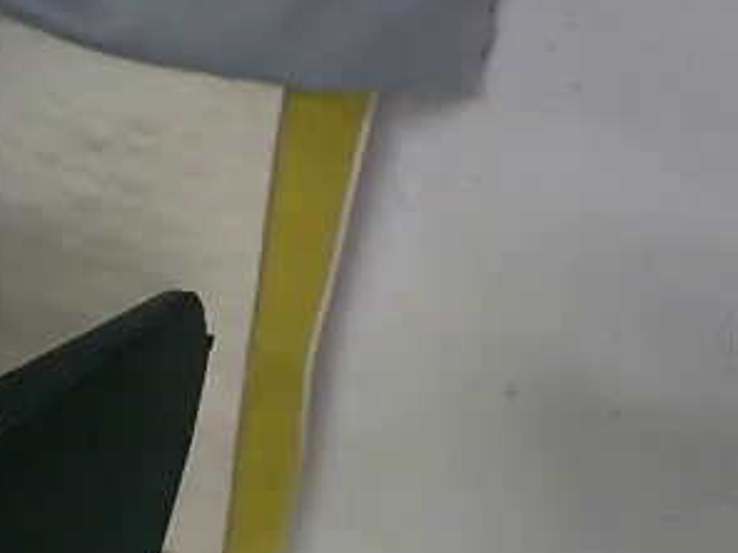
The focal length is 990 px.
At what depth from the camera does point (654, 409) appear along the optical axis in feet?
0.87

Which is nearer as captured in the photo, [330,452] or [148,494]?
[148,494]

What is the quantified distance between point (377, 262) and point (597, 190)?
76 mm

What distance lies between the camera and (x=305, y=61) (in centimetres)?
28.7

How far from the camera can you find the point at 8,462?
0.10 metres

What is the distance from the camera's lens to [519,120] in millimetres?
281

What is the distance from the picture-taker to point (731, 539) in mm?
254

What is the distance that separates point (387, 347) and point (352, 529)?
0.06 metres

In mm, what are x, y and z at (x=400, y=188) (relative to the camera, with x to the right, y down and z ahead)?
(10, -28, 305)

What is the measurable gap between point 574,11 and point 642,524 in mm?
144

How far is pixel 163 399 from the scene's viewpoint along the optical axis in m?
0.14

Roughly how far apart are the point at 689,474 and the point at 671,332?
3.8 cm

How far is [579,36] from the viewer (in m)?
0.27

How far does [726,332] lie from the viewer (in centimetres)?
25.2

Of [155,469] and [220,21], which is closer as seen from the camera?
[155,469]

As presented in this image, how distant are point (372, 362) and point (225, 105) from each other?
90mm

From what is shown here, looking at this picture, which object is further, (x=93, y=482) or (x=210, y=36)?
(x=210, y=36)

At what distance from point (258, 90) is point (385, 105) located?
0.131 ft

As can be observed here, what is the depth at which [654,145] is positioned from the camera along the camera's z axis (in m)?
0.26

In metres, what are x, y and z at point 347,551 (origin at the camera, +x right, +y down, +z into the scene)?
(-0.006, 0.086, 0.322)

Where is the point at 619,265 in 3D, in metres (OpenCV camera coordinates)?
(0.069, -0.003, 0.267)
